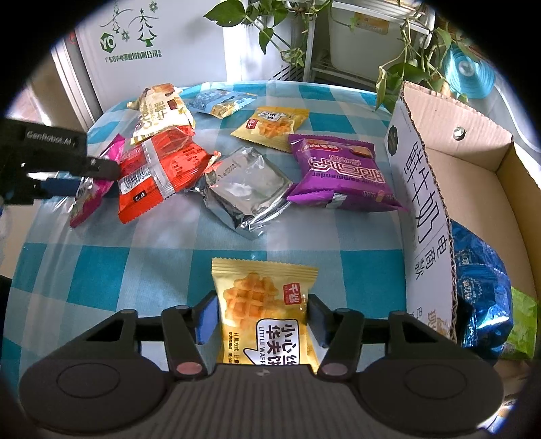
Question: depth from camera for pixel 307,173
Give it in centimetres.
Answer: Looks like 18.0 cm.

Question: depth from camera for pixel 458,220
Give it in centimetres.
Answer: I'd estimate 18.9 cm.

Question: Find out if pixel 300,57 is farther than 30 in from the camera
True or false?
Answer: False.

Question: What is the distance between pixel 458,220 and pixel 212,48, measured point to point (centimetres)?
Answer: Just about 42.2 cm.

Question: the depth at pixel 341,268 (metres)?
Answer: Pixel 341,268 sits about 0.178 m away.

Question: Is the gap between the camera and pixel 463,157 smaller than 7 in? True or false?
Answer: False.

